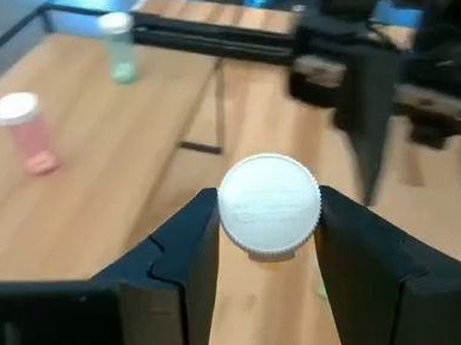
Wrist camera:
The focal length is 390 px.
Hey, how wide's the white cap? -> about 27 millimetres
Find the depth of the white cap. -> about 99 millimetres
